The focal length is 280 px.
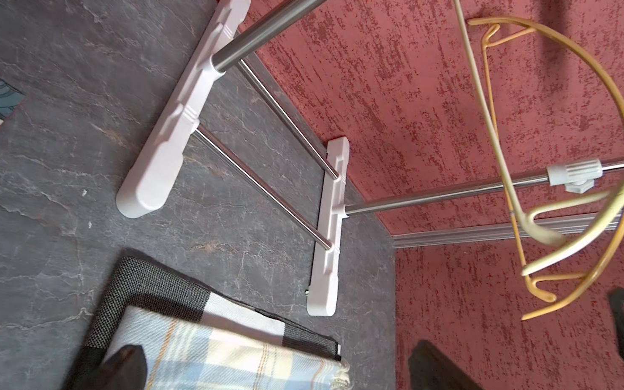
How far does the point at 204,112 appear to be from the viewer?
391 millimetres

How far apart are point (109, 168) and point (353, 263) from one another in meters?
0.579

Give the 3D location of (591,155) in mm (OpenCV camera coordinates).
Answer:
(572, -78, 673)

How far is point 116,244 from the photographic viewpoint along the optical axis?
0.263 m

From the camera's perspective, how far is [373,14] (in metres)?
0.484

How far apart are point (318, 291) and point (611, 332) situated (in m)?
0.700

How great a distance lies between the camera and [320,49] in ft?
1.769

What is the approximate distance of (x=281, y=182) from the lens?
523 millimetres

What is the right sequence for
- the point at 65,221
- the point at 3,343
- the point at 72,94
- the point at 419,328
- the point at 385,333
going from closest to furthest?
the point at 3,343, the point at 65,221, the point at 72,94, the point at 385,333, the point at 419,328

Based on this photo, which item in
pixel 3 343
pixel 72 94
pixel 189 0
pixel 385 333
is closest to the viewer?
pixel 3 343

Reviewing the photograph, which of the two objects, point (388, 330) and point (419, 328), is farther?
point (419, 328)

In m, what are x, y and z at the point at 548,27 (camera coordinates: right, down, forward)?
(0.350, -0.236, 0.479)

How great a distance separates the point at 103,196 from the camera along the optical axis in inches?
10.19

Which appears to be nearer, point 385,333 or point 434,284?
point 385,333

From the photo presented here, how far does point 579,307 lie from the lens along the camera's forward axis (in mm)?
779

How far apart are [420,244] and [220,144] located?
85.5 cm

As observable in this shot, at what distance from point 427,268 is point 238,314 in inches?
30.77

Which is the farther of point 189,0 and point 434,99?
point 434,99

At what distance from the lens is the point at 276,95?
0.567m

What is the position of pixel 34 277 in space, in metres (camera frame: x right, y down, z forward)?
(-0.228, 0.063, 0.206)

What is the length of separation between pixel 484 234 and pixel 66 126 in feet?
3.426

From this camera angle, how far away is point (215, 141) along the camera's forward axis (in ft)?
1.191

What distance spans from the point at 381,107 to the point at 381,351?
0.578 m
